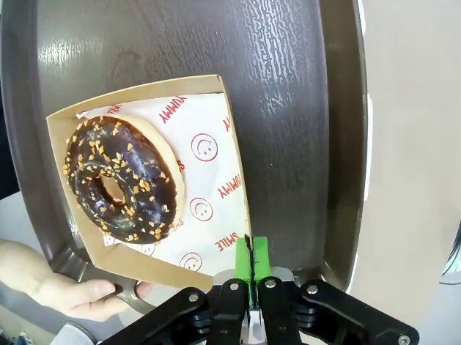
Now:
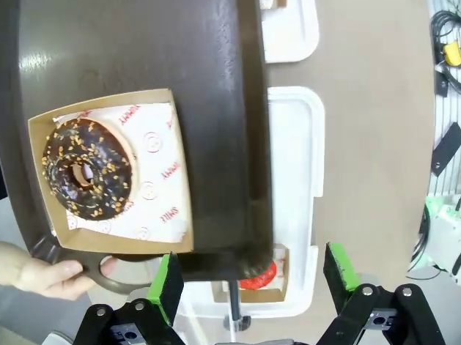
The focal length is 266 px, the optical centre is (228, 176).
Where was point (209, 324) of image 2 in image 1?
hidden
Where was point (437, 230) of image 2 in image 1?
out of view
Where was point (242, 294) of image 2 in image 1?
hidden
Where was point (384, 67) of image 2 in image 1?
[432, 61]
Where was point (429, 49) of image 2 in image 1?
out of view
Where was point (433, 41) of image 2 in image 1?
out of view
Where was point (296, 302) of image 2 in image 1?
hidden
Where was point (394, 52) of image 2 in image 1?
[441, 46]
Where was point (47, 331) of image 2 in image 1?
[64, 321]
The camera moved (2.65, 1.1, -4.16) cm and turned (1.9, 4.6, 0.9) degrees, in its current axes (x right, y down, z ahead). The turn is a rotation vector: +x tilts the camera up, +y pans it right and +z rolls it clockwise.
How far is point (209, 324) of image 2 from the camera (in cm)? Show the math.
Match in image 1: hidden, so can't triangulate
Depth by eye: about 55.8 cm
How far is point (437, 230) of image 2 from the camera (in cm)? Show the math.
Match in image 1: out of view, so can't triangulate
Depth by eye: about 55.2 cm
